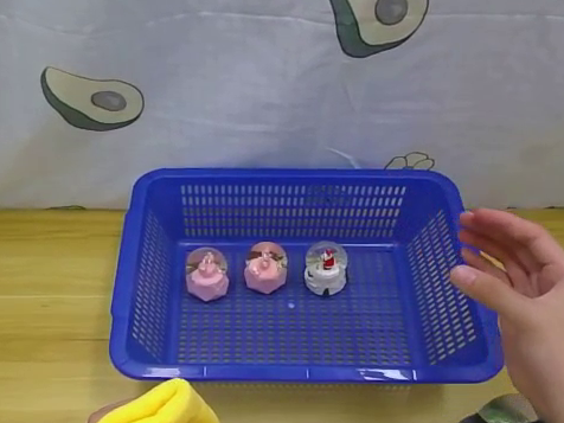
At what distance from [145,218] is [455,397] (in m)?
0.379

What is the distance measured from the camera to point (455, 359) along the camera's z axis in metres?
0.523

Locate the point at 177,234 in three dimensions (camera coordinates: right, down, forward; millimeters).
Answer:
(-123, 29, 641)

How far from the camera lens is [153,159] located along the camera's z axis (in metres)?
0.625

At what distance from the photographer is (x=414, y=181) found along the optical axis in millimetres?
622

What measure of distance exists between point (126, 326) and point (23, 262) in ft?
0.765

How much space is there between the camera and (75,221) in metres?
0.687

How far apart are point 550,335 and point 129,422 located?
263mm

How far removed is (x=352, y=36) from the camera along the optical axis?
1.650 ft

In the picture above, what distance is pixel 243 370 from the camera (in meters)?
0.559

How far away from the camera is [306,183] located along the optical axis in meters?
0.629

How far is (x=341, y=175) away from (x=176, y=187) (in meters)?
0.181

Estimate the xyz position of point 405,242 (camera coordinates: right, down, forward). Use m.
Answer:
(0.143, 0.041, 0.657)

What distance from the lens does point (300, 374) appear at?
56.0 centimetres

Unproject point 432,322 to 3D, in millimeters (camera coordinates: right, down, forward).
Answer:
(158, 130, 582)

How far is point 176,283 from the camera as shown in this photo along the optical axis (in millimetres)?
614
